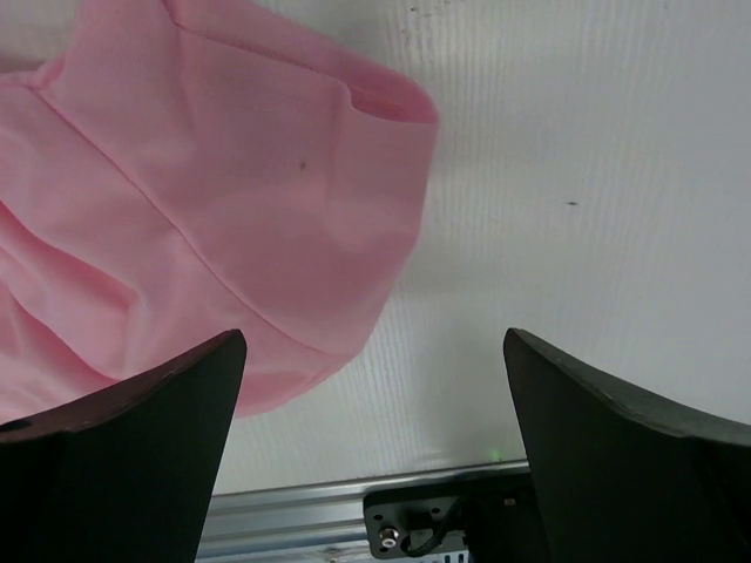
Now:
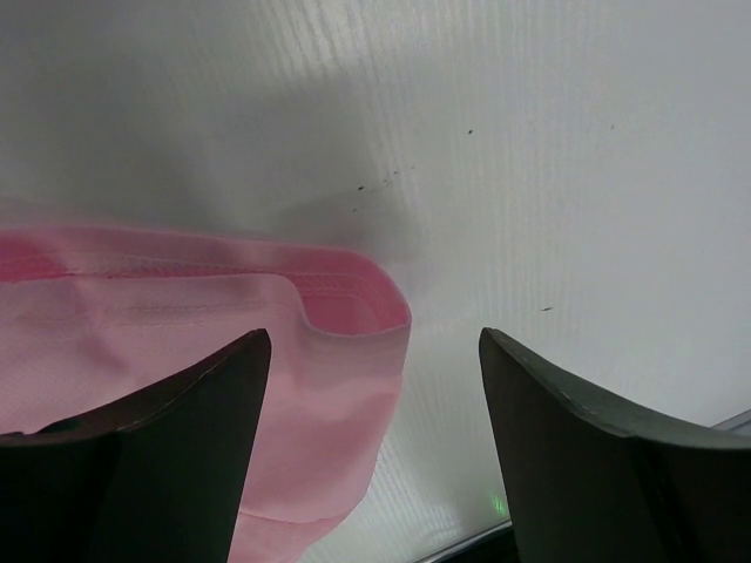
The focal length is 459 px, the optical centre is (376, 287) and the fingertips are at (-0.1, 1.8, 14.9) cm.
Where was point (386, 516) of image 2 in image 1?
[377, 402]
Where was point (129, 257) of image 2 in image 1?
[226, 24]
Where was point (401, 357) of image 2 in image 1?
[424, 184]
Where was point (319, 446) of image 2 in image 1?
[328, 270]
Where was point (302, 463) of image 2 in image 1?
[309, 282]
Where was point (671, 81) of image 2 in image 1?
out of view
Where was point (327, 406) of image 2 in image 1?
[344, 231]
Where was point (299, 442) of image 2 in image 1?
[311, 261]
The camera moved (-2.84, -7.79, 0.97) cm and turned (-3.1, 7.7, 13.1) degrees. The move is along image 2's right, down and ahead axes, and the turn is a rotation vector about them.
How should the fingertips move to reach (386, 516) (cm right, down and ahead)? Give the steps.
Match in image 1: (377, 402)
Lens distortion: small
Without the rotation = (377, 402) rotated by (3.1, -7.7, -13.1) degrees = (339, 380)
Parallax in y = 380 − 516 = -136 px
Pixels from centre = 380 − 287 = 93 px
Depth = (focal length × move down − pixels from centre × move ahead) / parallax = (459 × (-7.79) − 93 × 0.97) / (-136) = (-3575.61 − 90.21) / (-136) = -3665.82 / (-136) = 27.0 cm
Right of the camera = (x − centre x) × depth / focal length = (386 − 376) × 27.0 / 459 = 0.6 cm
Down from the camera = (y − centre y) × depth / focal length = (516 − 287) × 27.0 / 459 = 13.5 cm
From the fingertips = (right, down, depth) − fingertips = (0.6, 13.5, 27.0) − (-0.1, 1.8, 14.9) = (0.7, 11.7, 12.1) cm
Between the fingers? no
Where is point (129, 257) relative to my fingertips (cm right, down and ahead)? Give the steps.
Match in image 1: (226, 24)
Lens distortion: small
Without the rotation = (226, 24) rotated by (3.1, -7.7, -13.1) degrees = (82, 24)
Parallax in y = 24 − 257 = -233 px
Pixels from centre = 24 − 287 = -263 px
Depth = (focal length × move down − pixels from centre × move ahead) / parallax = (459 × (-7.79) − (-263) × 0.97) / (-233) = (-3575.61 − (-255.11)) / (-233) = -3320.5 / (-233) = 14.3 cm
Right of the camera = (x − centre x) × depth / focal length = (129 − 376) × 14.3 / 459 = -7.7 cm
Down from the camera = (y − centre y) × depth / focal length = (257 − 287) × 14.3 / 459 = -0.9 cm
From the fingertips = (right, down, depth) − fingertips = (-7.7, -0.9, 14.3) − (-0.1, 1.8, 14.9) = (-7.6, -2.7, -0.6) cm
Between the fingers? no
